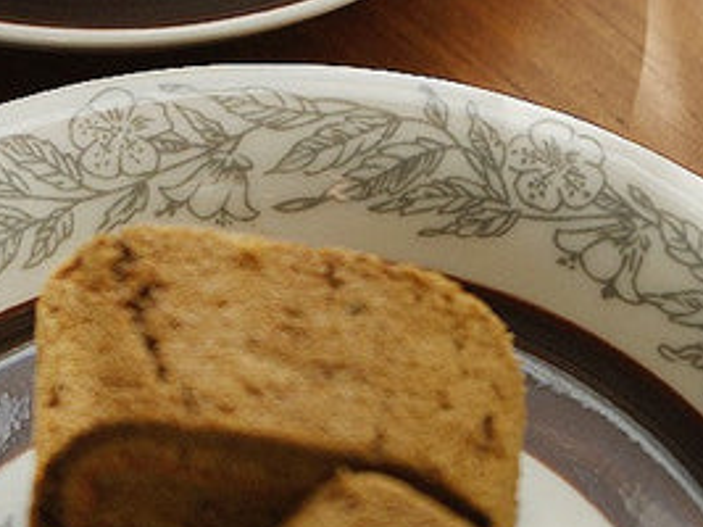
1. What's the depth to the ceramic saucer seen at column 398, row 169 (metres)? A rough figure will do.
0.42 metres.
2. Tell me the distance from the viewpoint to the cake slice seen at column 254, row 396. (in metres) A rough figure will do.
The camera is 0.39 metres from the cake slice seen at column 254, row 396.
3. What is the distance between the ceramic saucer seen at column 398, row 169 and the cake slice seen at column 254, row 396, measured point to point (metres)? A rough figure will do.
Around 0.04 metres, point to point.
4. Calculate the distance from the spot at pixel column 538, row 180 to the spot at pixel column 333, row 330. (in metres) A rough figure will do.
About 0.04 metres apart.
5. How far into the scene is the spot at pixel column 246, row 349, counting from the camera (metres)? A rough figure will do.
Around 0.39 metres.
